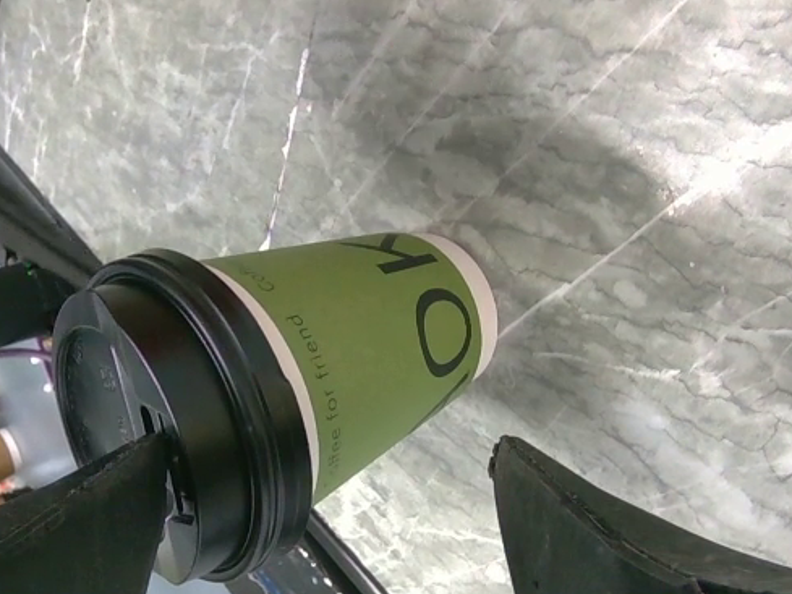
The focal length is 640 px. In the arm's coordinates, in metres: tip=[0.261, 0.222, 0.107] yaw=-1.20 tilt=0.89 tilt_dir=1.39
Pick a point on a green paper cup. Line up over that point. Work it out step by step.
Green paper cup: pixel (282, 364)
Going straight down, the gripper lands at: (331, 447)
Error right in the image ≈ -0.009 m
Error up in the image ≈ 0.020 m
Image right, in the arm's axes = (cos(yaw), sin(yaw)) = (cos(-1.20), sin(-1.20)) = (0.362, -0.932)
Image up, in the arm's axes = (-sin(yaw), cos(yaw)) = (0.932, 0.362)
Move = error right × image right + error up × image up = -0.009 × (0.362, -0.932) + 0.020 × (0.932, 0.362) = (0.015, 0.016) m
New position = tip + move = (0.261, 0.222) + (0.015, 0.016) = (0.276, 0.238) m
Distance to move = √(0.015² + 0.016²) = 0.022 m
Lined up already (within 0.02 m)? 0.022 ≥ 0.02, so no
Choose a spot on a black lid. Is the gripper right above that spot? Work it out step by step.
Black lid: pixel (159, 352)
Going straight down, the gripper lands at: (331, 447)
Error right in the image ≈ -0.022 m
Error up in the image ≈ 0.027 m
Image right, in the arm's axes = (cos(yaw), sin(yaw)) = (cos(-1.20), sin(-1.20)) = (0.362, -0.932)
Image up, in the arm's axes = (-sin(yaw), cos(yaw)) = (0.932, 0.362)
Move = error right × image right + error up × image up = -0.022 × (0.362, -0.932) + 0.027 × (0.932, 0.362) = (0.017, 0.030) m
New position = tip + move = (0.261, 0.222) + (0.017, 0.030) = (0.278, 0.252) m
Distance to move = √(0.017² + 0.030²) = 0.034 m
Lined up (within 0.02 m)? 0.034 ≥ 0.02, so no
